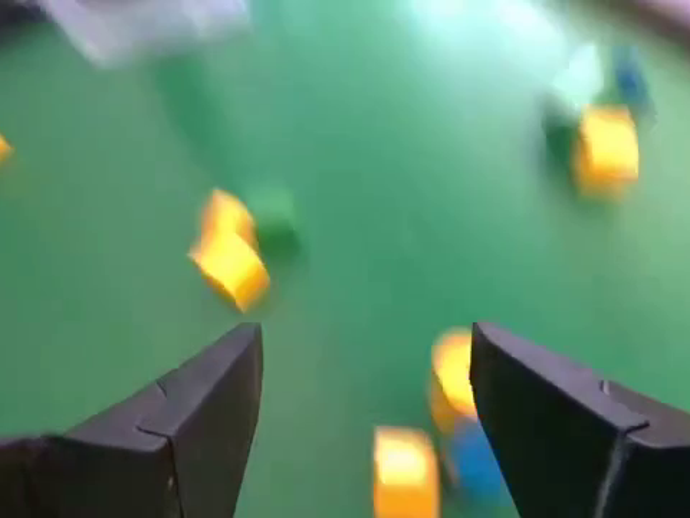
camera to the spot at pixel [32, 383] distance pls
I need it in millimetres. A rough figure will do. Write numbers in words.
Three hundred two millimetres.

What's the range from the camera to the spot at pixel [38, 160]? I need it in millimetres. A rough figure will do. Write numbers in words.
Four hundred twenty-one millimetres.

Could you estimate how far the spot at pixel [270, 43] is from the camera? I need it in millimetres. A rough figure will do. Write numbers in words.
Four hundred ninety millimetres.

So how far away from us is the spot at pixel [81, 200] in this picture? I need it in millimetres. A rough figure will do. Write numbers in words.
Three hundred eighty-nine millimetres.

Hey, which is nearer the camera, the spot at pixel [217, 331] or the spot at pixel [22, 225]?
The spot at pixel [217, 331].

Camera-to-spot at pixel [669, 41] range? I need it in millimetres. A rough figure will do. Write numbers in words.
Four hundred thirty-one millimetres.

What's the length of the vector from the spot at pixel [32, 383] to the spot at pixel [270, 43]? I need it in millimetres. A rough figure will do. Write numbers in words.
Three hundred eighty-six millimetres.

